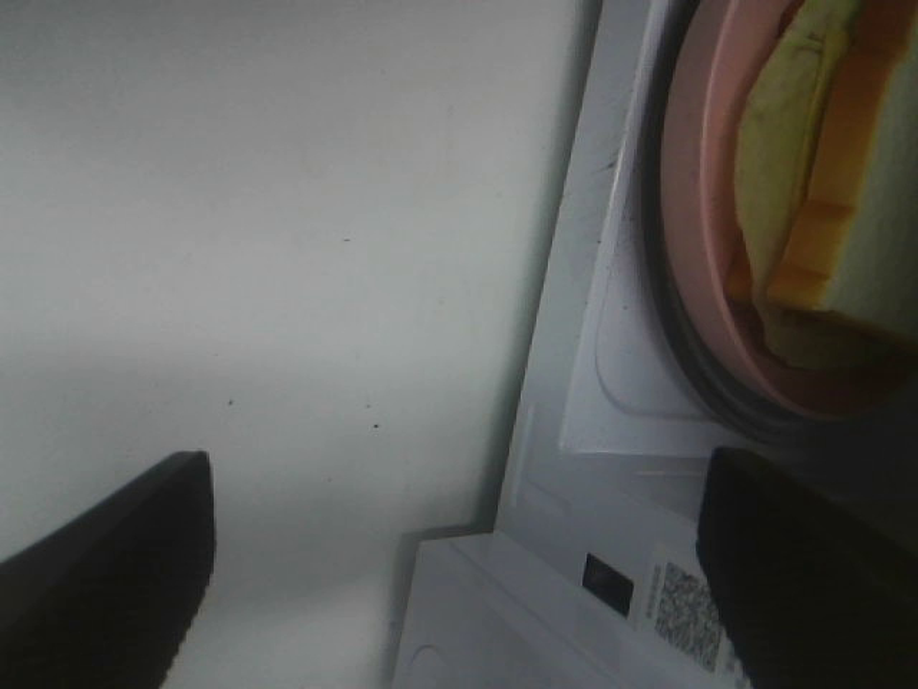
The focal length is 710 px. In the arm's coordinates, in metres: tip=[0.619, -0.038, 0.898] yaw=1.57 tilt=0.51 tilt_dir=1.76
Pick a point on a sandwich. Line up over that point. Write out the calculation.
Sandwich: pixel (824, 214)
Spot straight below the gripper: (238, 301)
Gap right in the picture ≈ 0.192 m
Gap up in the picture ≈ 0.030 m
Picture right, in the arm's axes = (cos(yaw), sin(yaw)) = (cos(1.57), sin(1.57)) = (0.001, 1.000)
Picture up, in the arm's axes = (-sin(yaw), cos(yaw)) = (-1.000, 0.001)
Move = gap right × picture right + gap up × picture up = 0.192 × (0.001, 1.000) + 0.030 × (-1.000, 0.001) = (-0.030, 0.192) m
Goal = tip + move = (0.619, -0.038) + (-0.030, 0.192) = (0.589, 0.154) m
Distance to move = √((-0.030)² + 0.192²) = 0.194 m
Lined up before the move (within 0.02 m)? 0.194 ≥ 0.02, so no
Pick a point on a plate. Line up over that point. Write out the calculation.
Plate: pixel (703, 214)
Spot straight below the gripper: (238, 301)
Gap right in the picture ≈ 0.138 m
Gap up in the picture ≈ 0.032 m
Picture right, in the arm's axes = (cos(yaw), sin(yaw)) = (cos(1.57), sin(1.57)) = (0.001, 1.000)
Picture up, in the arm's axes = (-sin(yaw), cos(yaw)) = (-1.000, 0.001)
Move = gap right × picture right + gap up × picture up = 0.138 × (0.001, 1.000) + 0.032 × (-1.000, 0.001) = (-0.032, 0.138) m
Goal = tip + move = (0.619, -0.038) + (-0.032, 0.138) = (0.587, 0.100) m
Distance to move = √((-0.032)² + 0.138²) = 0.142 m
Lined up before the move (within 0.02 m)? 0.142 ≥ 0.02, so no
